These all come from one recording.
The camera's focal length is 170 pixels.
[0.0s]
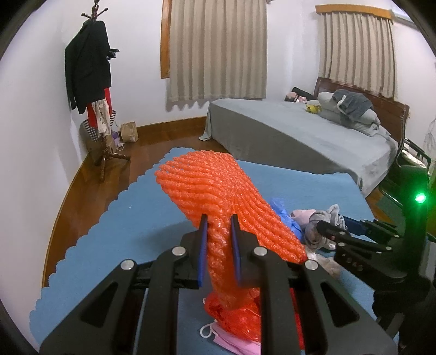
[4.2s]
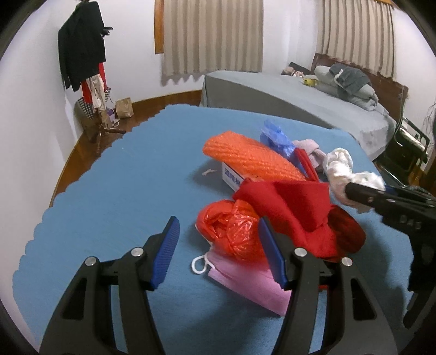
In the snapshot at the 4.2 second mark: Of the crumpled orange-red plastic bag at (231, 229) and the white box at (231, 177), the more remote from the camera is the white box.
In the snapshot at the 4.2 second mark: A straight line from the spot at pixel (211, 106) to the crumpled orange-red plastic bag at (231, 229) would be 73.0 in long.
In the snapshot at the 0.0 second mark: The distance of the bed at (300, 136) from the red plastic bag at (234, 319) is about 38.1 in.
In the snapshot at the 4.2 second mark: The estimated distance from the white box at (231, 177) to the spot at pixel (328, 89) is 75.6 in.
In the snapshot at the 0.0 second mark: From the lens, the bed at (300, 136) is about 34.6 in away.
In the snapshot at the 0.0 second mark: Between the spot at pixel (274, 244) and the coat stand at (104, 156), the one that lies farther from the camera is the coat stand at (104, 156).
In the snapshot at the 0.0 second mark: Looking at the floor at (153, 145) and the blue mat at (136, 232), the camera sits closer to the blue mat.
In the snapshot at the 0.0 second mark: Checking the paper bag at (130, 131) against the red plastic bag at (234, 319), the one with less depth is the red plastic bag.
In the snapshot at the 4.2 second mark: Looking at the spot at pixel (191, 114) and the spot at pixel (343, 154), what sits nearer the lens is the spot at pixel (343, 154).
